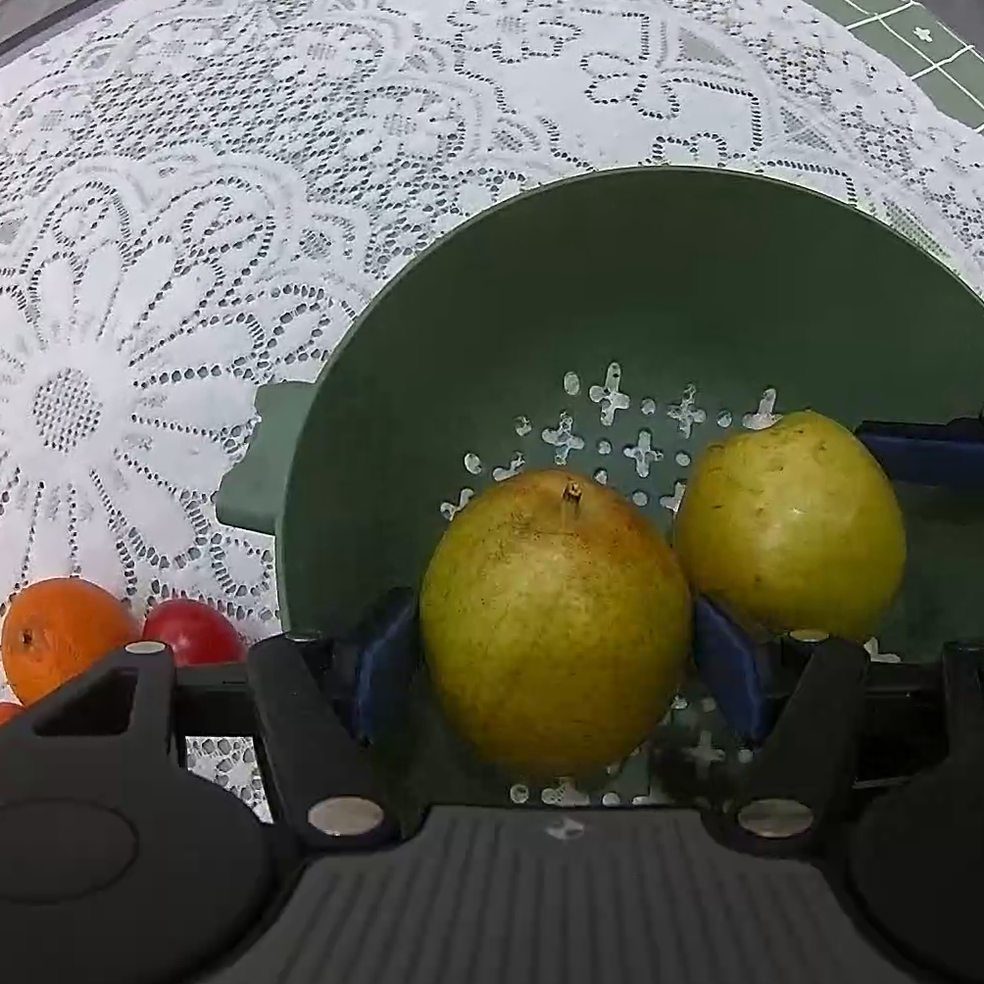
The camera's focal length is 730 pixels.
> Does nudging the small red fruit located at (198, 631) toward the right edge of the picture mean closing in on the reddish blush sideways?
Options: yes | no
yes
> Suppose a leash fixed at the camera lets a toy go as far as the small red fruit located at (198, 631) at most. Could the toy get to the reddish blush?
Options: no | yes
yes
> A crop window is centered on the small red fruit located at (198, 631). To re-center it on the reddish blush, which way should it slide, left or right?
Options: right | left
right
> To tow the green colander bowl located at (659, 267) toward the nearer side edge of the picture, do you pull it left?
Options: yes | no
no
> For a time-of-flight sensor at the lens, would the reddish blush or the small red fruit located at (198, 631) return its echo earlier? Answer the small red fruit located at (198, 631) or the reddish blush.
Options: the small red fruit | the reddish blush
the reddish blush
